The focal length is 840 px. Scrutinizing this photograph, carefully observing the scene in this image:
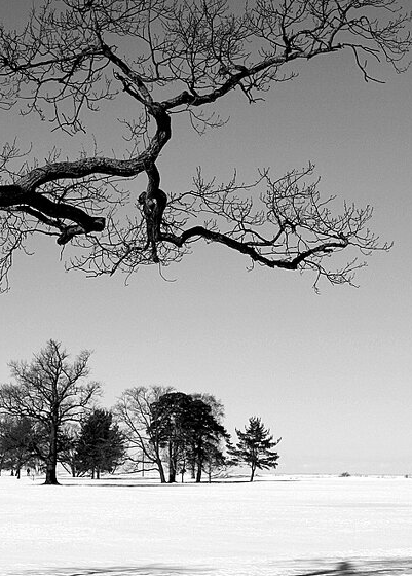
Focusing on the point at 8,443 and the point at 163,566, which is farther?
the point at 8,443

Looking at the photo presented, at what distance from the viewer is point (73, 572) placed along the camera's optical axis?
34.8 ft

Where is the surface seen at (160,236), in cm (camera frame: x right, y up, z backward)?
(-54, 61, -991)

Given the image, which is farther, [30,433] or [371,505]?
[30,433]

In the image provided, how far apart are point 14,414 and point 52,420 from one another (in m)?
2.93

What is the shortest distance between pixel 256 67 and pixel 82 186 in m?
2.42

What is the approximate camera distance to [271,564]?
11588 millimetres

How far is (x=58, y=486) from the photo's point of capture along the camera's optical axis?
57.2 m

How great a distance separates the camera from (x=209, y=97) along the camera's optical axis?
9.72m

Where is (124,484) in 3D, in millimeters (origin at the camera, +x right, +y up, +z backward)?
(-5995, -14534, -61275)

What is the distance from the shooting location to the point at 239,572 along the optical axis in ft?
34.9

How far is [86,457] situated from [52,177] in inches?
2310

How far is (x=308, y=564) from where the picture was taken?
458 inches

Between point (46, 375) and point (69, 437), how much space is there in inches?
197

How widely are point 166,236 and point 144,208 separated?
1.74ft

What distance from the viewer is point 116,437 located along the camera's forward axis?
7865 cm

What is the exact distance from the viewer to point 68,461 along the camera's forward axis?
199ft

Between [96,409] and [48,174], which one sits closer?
[48,174]

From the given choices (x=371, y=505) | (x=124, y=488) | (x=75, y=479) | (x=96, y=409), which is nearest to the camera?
(x=371, y=505)

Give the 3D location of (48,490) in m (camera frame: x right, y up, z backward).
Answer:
(-9.20, -11.82, -48.40)

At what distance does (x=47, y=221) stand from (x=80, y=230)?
0.38 m

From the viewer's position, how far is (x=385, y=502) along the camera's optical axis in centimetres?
3305

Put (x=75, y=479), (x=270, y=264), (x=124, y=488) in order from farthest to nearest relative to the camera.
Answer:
1. (x=75, y=479)
2. (x=124, y=488)
3. (x=270, y=264)
